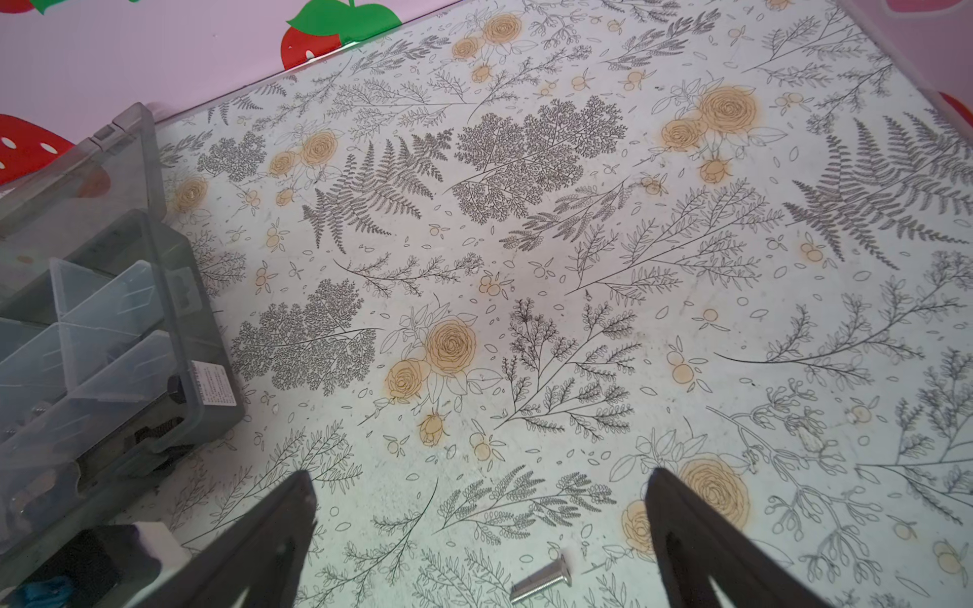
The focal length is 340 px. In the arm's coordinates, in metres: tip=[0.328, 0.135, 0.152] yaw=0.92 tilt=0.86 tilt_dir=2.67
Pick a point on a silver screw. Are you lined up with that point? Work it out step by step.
Silver screw: at (555, 573)
Spot straight below the gripper: (523, 464)
Error right in the image ~ 0.016 m
Error up in the image ~ -0.053 m
Image right, in the arm's axes = (cos(yaw), sin(yaw)) = (cos(0.92), sin(0.92)) = (0.606, 0.796)
Image up, in the arm's axes = (-sin(yaw), cos(yaw)) = (-0.796, 0.606)
Move = error right * image right + error up * image up = 0.016 * (0.606, 0.796) + (-0.053) * (-0.796, 0.606) = (0.052, -0.019) m
New position = tip + move = (0.328, 0.135) + (0.052, -0.019) = (0.380, 0.116) m
Distance to move = sqrt(0.052**2 + (-0.019)**2) = 0.055 m
Lined up (within 0.02 m)? 0.055 >= 0.02, so no
